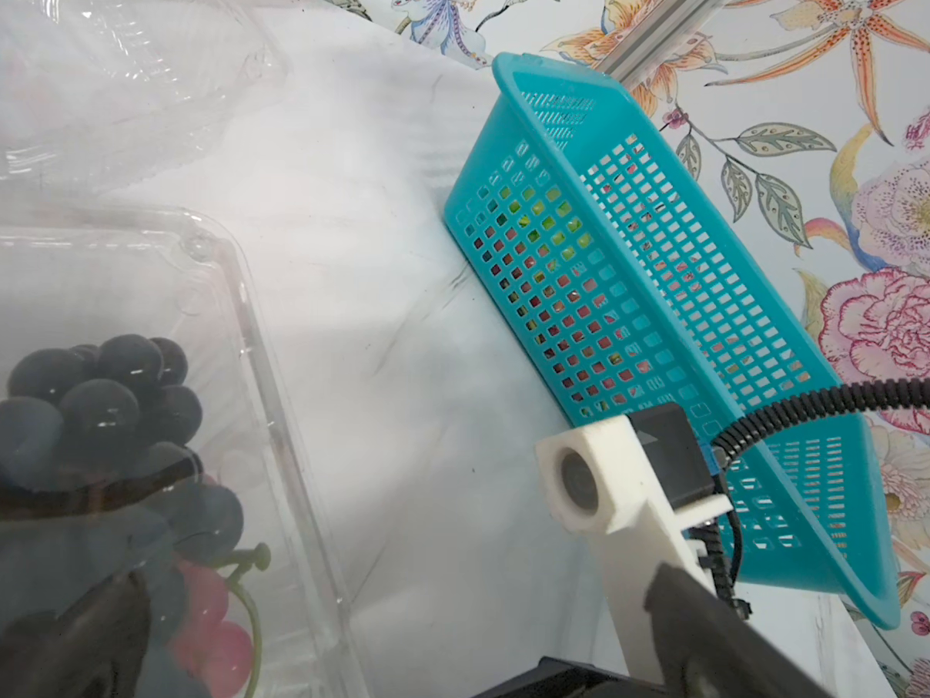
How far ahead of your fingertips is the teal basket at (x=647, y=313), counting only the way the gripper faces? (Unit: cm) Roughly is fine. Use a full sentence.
For the fingertips to be even with the teal basket, the arm must advance 18 cm.
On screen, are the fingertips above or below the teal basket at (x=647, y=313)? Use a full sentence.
In the photo, the fingertips are below the teal basket at (x=647, y=313).
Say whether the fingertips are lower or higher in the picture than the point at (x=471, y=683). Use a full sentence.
In the picture, the fingertips appear higher than the point at (x=471, y=683).
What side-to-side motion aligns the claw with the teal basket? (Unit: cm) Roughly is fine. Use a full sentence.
To line the gripper up with the teal basket, it needs to move 13 cm to the right.
